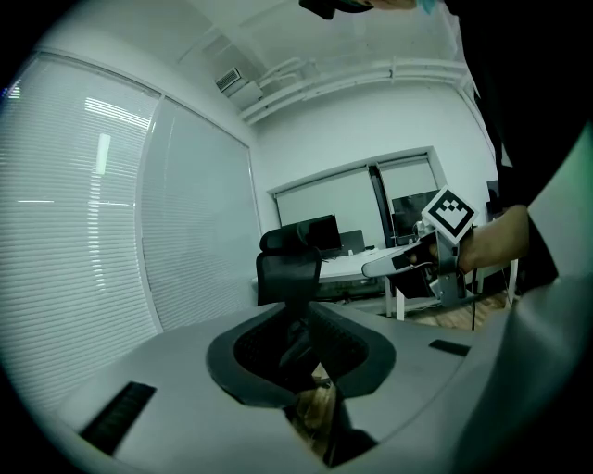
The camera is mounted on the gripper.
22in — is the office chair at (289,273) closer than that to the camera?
no
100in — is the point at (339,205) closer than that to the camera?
yes
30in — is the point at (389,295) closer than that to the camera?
no
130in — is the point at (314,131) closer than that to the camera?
yes
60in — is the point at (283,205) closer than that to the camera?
no
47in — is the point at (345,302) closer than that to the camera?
no
